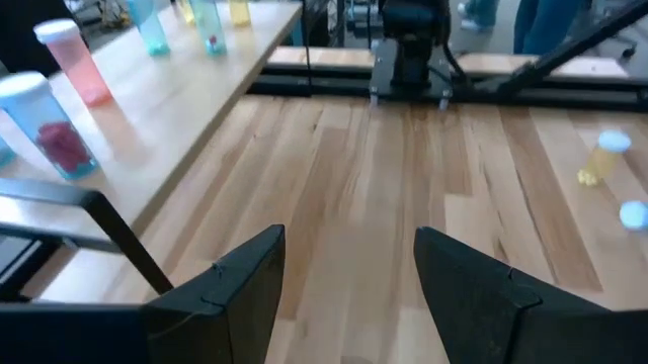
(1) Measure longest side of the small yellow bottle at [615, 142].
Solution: My estimate is 6.8 centimeters.
